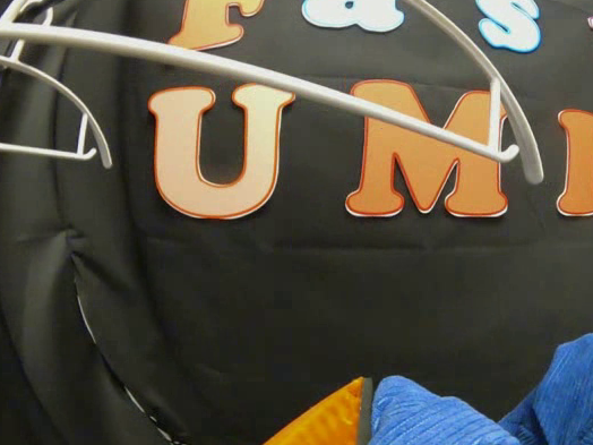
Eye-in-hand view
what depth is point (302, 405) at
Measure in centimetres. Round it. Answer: Around 79 cm.
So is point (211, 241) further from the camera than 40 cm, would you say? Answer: Yes.
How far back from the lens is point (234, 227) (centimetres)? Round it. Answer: Around 74 cm.
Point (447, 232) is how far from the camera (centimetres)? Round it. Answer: Around 66 cm.
